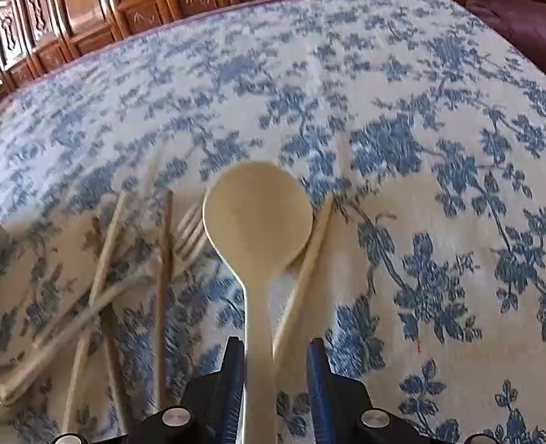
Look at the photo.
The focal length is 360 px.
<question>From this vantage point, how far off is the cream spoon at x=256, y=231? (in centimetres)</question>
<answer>17.4 centimeters</answer>
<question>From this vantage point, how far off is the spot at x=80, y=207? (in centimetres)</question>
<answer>25.6 centimeters</answer>
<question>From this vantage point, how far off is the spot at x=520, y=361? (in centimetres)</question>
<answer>11.7 centimeters</answer>
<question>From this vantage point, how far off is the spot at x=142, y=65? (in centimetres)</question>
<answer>46.2 centimeters</answer>
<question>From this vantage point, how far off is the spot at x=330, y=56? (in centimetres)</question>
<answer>33.9 centimeters</answer>
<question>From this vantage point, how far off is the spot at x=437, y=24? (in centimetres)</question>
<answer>37.7 centimeters</answer>
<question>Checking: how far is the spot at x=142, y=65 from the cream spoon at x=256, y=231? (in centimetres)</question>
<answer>41.3 centimeters</answer>
